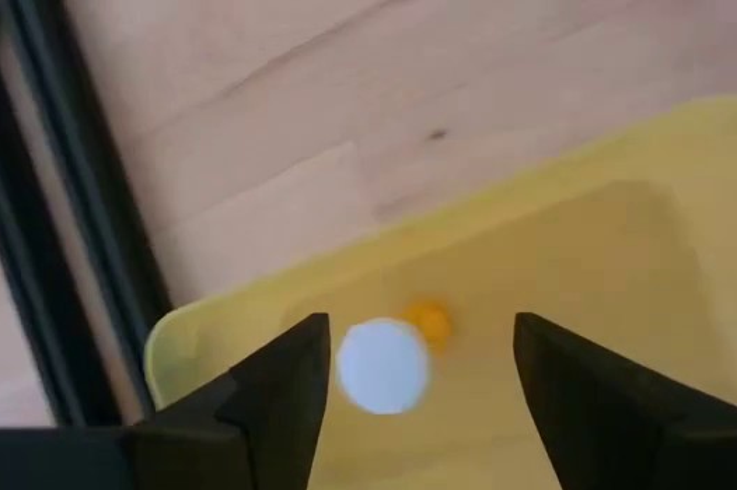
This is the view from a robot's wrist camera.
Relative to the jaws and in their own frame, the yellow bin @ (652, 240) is nine centimetres to the right, zero centimetres up and six centimetres forward.
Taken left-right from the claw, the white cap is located one centimetre to the left.
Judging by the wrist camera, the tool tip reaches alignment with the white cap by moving down.
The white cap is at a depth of thirteen centimetres.
